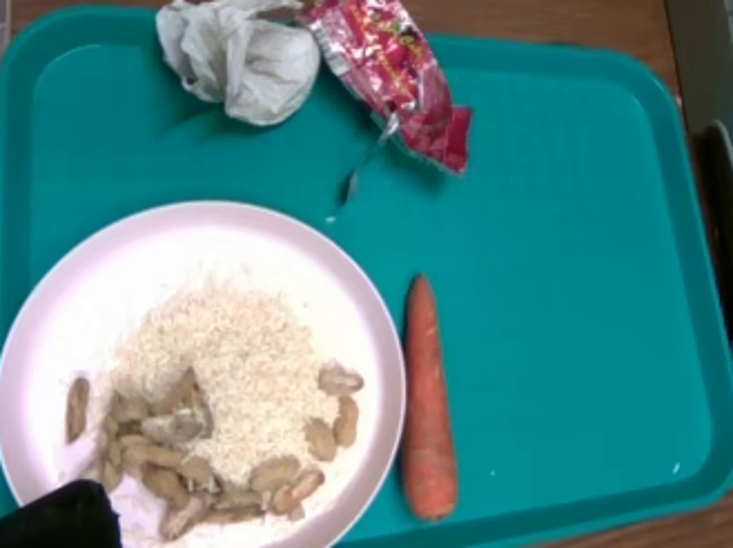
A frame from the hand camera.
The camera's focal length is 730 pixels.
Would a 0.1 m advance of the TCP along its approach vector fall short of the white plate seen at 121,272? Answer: yes
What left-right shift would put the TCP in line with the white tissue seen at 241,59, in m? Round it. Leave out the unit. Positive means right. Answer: -0.11
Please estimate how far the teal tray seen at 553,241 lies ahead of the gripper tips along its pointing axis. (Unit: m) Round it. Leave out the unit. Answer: 0.35
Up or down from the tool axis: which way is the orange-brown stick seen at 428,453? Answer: down
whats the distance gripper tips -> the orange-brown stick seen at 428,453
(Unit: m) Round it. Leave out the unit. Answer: 0.28
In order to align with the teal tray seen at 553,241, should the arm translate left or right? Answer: right
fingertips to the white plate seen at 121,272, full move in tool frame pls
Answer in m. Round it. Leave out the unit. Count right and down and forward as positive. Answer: [-0.17, 0.09, 0.24]
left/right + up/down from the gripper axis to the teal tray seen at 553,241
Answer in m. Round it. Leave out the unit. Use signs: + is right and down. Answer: [0.06, 0.12]
